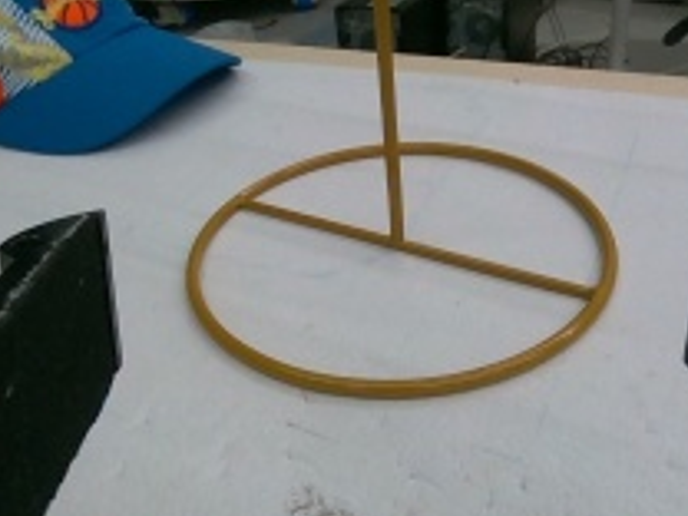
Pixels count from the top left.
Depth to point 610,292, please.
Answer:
Approximately 240 millimeters.
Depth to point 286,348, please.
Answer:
Approximately 236 millimeters.
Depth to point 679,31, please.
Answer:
Approximately 972 millimeters.
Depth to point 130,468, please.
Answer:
Approximately 201 millimeters.
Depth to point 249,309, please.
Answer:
Approximately 254 millimeters.
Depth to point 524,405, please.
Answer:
Approximately 207 millimeters.
